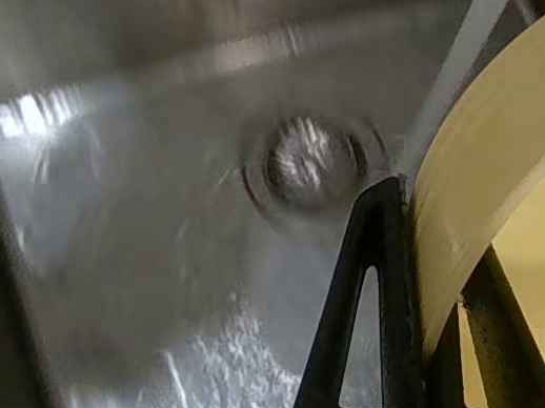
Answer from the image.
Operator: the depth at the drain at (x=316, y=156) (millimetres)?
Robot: Roughly 553 millimetres
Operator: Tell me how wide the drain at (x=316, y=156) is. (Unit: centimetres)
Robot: Roughly 11.4 centimetres
